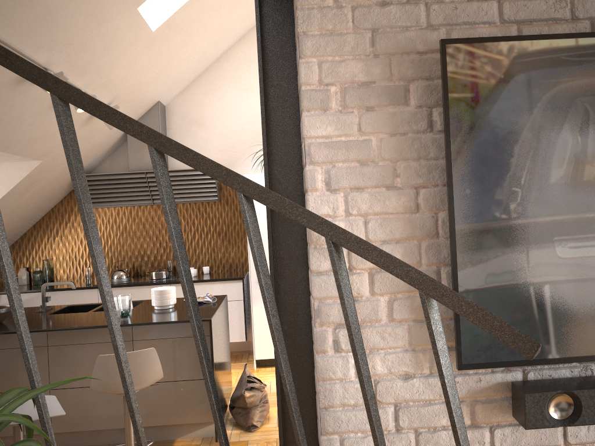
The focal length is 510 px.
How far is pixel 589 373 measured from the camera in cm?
138

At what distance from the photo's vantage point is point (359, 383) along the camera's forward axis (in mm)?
1238

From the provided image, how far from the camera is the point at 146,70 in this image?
15.9 ft

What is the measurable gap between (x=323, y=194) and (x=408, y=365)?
1.66ft

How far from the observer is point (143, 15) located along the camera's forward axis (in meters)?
4.34

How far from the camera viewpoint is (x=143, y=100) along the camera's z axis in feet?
17.8

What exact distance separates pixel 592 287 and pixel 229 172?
0.97 m

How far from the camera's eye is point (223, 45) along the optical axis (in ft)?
19.4

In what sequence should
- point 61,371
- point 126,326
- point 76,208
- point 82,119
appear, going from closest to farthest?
1. point 126,326
2. point 61,371
3. point 82,119
4. point 76,208

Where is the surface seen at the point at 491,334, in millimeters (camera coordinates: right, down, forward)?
(418, 286, 1108)

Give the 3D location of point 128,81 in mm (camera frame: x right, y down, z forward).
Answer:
(-1566, -1106, 4761)

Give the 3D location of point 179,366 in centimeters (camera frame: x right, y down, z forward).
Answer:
(-85, 119, 369)

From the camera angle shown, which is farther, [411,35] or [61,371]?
[61,371]

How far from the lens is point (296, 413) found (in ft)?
4.25

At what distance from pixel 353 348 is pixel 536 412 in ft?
1.62

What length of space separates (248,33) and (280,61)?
4881 mm

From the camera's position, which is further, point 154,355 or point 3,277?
point 154,355

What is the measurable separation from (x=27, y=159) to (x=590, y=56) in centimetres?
462

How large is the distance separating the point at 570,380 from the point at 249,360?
460 cm

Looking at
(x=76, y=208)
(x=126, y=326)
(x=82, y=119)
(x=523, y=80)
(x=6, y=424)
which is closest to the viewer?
(x=6, y=424)

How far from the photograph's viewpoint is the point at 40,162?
4.77 m

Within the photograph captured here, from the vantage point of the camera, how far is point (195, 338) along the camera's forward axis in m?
1.29
